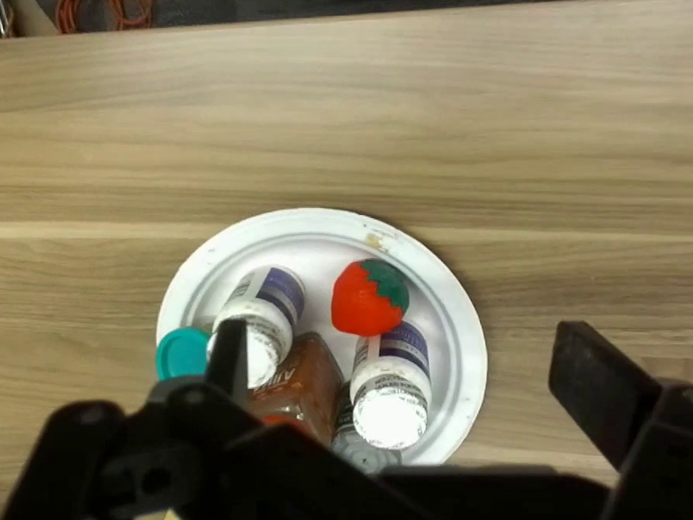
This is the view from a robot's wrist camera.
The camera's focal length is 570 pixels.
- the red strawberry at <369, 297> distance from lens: 34 cm
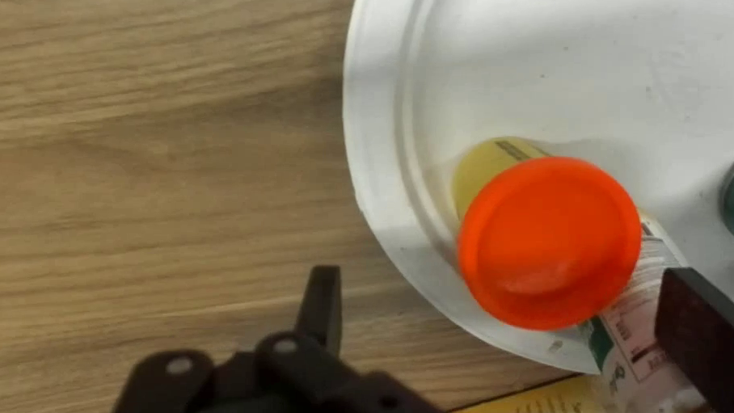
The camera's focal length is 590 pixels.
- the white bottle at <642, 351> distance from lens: 15 cm
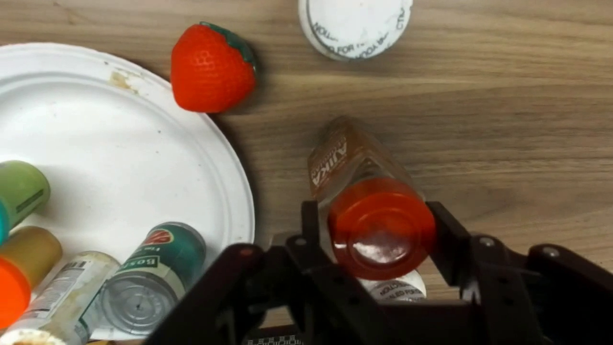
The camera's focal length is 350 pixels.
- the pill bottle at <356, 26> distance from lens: 13 cm
